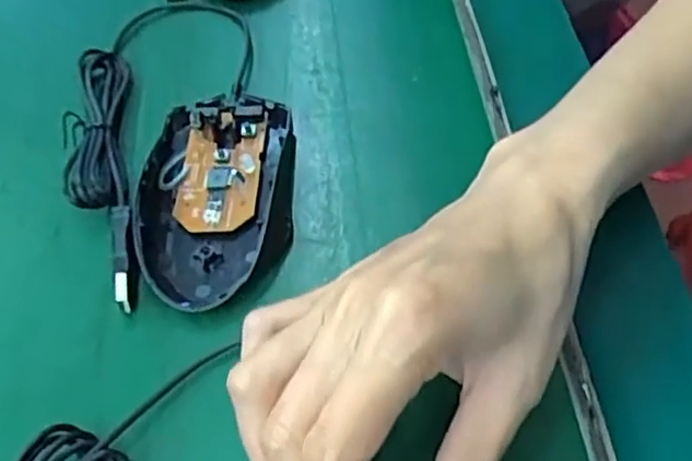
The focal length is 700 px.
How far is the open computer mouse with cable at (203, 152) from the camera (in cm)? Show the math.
Endpoints: (186, 1), (186, 313)
True span ≈ 15.0 cm
Span in pixels = 313 - 1 = 312 px
Distance = focal length * true span / span in pixels = 700 * 15.0 / 312 = 33.7 cm
